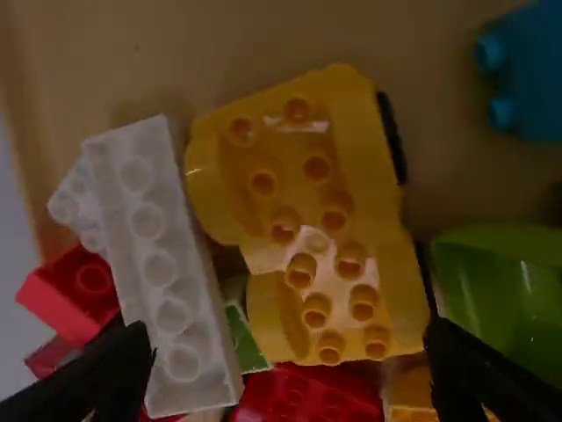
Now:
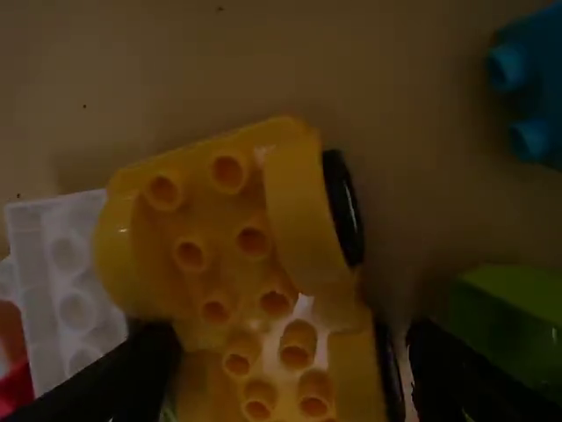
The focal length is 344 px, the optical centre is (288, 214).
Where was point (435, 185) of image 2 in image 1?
[423, 145]
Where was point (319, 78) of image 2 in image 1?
[340, 46]
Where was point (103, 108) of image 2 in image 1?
[151, 52]
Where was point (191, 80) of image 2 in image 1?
[232, 36]
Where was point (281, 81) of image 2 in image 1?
[309, 45]
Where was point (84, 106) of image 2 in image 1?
[134, 49]
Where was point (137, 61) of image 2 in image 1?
[187, 14]
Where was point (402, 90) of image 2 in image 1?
[407, 63]
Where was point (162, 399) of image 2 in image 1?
on the gripper
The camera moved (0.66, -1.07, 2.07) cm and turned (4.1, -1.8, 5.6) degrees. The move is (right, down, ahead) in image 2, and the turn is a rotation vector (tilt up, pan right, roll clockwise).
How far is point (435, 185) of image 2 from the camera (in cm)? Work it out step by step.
Match in image 1: (423, 145)
Lens distortion: small
Without the rotation = (423, 145) rotated by (-4.1, 1.8, -5.6) degrees = (428, 156)
Shift in y = 156 - 185 = -29 px
Pixels from centre = 156 - 214 = -58 px
Depth = (focal length × move down - pixels from centre × move ahead) / shift = (344 × (-1.07) - (-58) × 2.07) / (-29) = (-368.08 - (-120.06)) / (-29) = -248.02 / (-29) = 8.6 cm
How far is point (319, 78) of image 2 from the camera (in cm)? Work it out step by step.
Match in image 1: (340, 46)
Lens distortion: small
Without the rotation = (340, 46) rotated by (-4.1, 1.8, -5.6) degrees = (334, 70)
Shift in x = 334 - 319 = 15 px
Pixels from centre = 334 - 288 = 46 px
Depth = (focal length × move right - pixels from centre × move ahead) / shift = (344 × 0.66 - 46 × 2.07) / 15 = (227.04 - 95.22) / 15 = 131.82 / 15 = 8.8 cm
